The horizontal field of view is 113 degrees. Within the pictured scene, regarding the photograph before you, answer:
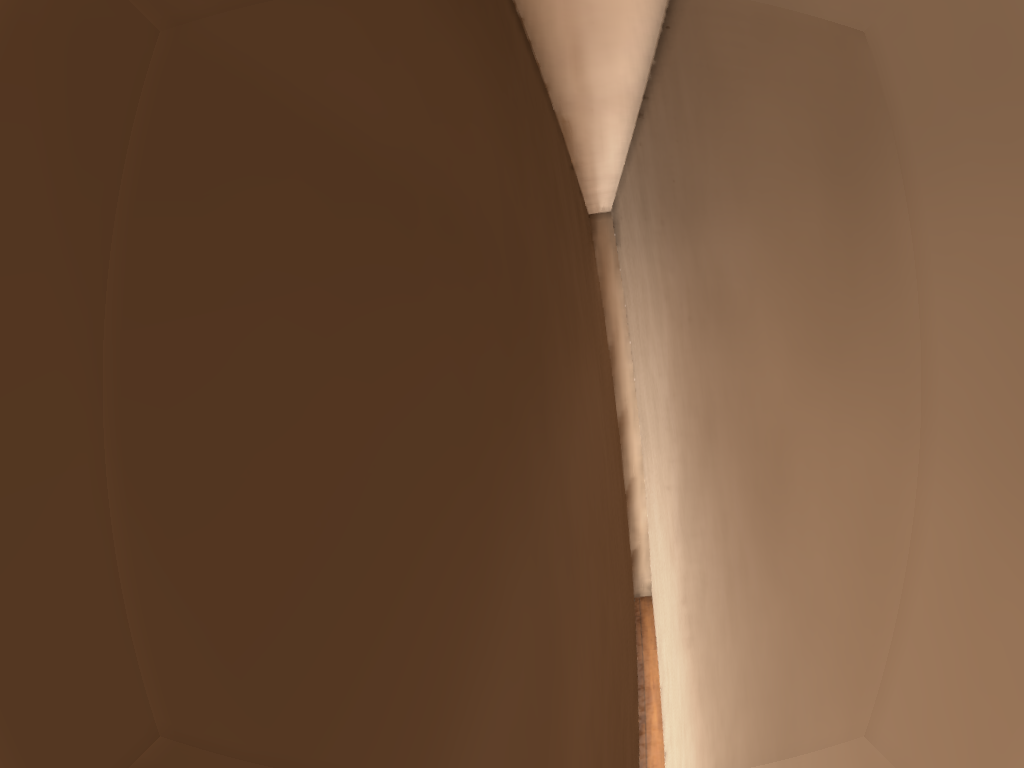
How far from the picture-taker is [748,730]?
17.27 inches

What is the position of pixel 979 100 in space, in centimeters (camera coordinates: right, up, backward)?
(12.7, 7.7, -8.5)

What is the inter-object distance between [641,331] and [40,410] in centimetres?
202.5

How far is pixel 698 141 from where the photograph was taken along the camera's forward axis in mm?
450

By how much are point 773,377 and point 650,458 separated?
218.8 centimetres

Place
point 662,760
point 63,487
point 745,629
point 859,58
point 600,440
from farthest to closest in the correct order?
1. point 662,760
2. point 600,440
3. point 745,629
4. point 859,58
5. point 63,487

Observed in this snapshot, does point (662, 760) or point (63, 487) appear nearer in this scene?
point (63, 487)

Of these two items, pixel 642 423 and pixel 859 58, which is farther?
pixel 642 423

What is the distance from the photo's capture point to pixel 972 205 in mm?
103

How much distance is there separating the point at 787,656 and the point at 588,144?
42.33 inches

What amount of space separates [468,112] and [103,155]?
0.15 meters

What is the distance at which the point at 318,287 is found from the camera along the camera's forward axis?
61mm

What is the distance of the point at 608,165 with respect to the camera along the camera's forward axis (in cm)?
141.9

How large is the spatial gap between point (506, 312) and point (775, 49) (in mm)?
214

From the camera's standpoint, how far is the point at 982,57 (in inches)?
3.04

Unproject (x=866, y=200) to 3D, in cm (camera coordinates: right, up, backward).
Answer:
(14.5, 7.5, -16.9)

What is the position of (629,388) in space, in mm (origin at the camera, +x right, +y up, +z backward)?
(813, -31, -3546)

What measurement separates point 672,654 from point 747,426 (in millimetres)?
1622

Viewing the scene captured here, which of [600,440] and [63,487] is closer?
[63,487]

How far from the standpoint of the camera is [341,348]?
0.07 m

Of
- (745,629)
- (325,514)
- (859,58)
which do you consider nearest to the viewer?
(325,514)

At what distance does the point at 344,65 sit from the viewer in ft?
0.23

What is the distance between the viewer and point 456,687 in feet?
0.28
